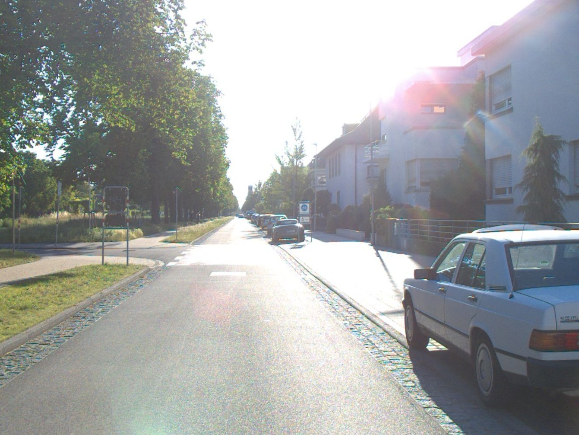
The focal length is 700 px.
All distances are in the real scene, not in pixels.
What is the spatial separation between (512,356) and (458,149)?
3435 centimetres

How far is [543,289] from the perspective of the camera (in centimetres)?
535

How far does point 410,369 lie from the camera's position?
7442 millimetres

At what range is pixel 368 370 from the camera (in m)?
7.11

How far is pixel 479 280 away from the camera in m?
6.35

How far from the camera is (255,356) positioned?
25.2 feet

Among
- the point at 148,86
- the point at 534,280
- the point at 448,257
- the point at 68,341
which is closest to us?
the point at 534,280

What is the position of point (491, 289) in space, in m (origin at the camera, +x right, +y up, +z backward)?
(1.70, -0.57, -5.96)

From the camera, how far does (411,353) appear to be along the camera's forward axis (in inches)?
320

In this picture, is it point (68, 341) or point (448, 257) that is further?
point (68, 341)

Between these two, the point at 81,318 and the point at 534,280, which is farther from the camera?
the point at 81,318

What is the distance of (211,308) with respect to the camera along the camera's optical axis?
1148cm

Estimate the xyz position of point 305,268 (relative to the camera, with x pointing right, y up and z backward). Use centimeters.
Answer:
(47, -147, -2104)

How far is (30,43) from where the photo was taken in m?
16.4

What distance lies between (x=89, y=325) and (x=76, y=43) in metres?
9.35

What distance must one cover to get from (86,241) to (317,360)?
1171 inches

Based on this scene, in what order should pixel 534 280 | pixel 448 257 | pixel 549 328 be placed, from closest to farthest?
pixel 549 328
pixel 534 280
pixel 448 257

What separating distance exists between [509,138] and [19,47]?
657 inches

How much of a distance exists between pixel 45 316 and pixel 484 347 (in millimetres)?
6715

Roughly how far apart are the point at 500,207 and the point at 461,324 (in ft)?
68.4

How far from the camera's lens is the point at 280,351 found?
8052 millimetres

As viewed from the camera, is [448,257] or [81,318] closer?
[448,257]

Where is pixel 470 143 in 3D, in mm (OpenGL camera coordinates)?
(8506, 3319, -33171)
